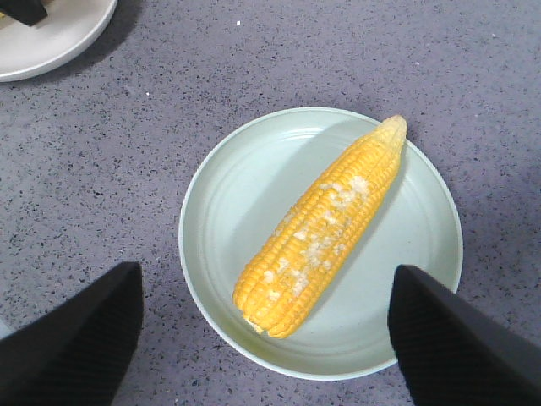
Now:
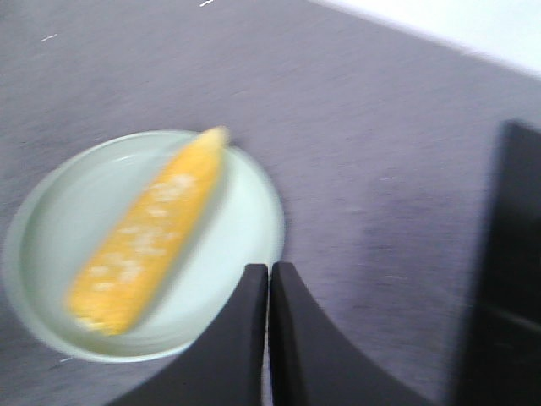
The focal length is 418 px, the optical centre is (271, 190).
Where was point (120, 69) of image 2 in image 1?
[290, 17]
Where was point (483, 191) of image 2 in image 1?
out of view
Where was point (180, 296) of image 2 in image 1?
[332, 309]
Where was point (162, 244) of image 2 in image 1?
[330, 261]
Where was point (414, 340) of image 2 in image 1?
out of view
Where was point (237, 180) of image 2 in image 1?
[411, 184]
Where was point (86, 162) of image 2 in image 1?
[251, 134]
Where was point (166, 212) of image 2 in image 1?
[338, 224]
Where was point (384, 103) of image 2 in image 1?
out of view
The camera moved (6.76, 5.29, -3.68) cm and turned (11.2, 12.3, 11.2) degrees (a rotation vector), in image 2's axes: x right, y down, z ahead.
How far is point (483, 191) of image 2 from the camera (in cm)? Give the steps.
Match in image 1: out of view, so can't triangulate
Estimated depth ≈ 40.5 cm
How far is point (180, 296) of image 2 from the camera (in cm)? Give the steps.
Match in image 1: (332, 309)
Lens distortion: small
Corrected for the turn = (332, 309) rotated by (-11.2, -12.3, -11.2) degrees = (275, 394)
Disparity in y = 394 − 296 = 98 px
Pixels from centre = 394 − 190 = 204 px
Depth = (focal length × move down − pixels from centre × move ahead) ÷ disparity = (418 × 5.29 − 204 × (-3.68)) ÷ 98 = (2211.22 − (-750.72)) ÷ 98 = 2961.94 ÷ 98 = 30.2 cm
